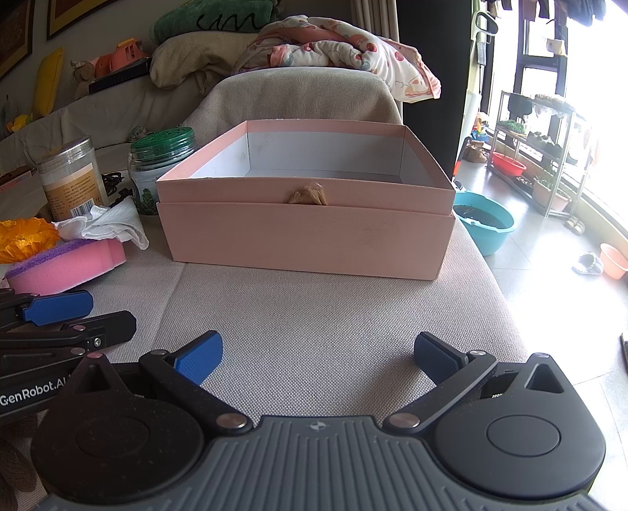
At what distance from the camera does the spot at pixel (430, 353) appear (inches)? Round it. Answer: 4
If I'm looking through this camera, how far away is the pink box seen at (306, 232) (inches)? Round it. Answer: 7
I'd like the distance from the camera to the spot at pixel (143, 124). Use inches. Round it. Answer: 35
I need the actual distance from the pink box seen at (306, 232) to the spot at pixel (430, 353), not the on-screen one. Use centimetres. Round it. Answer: 11
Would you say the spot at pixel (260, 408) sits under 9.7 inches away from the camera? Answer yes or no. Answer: yes
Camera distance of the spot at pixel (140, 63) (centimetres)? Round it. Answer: 77
